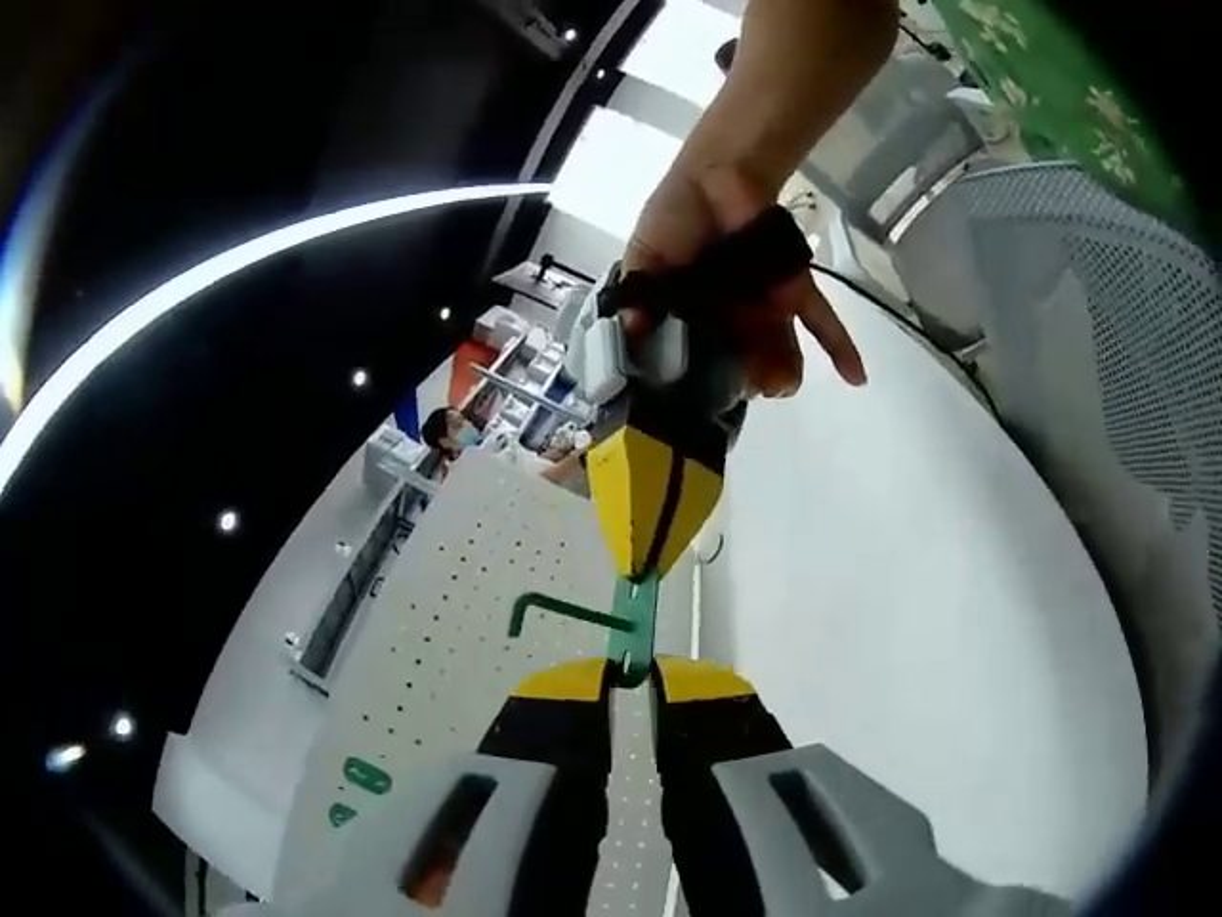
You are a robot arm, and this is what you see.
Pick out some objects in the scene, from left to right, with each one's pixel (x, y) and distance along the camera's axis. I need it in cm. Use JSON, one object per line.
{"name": "white pegboard", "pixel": [434, 660], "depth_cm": 32.3}
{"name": "green plastic piece", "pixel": [632, 602], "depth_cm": 12.7}

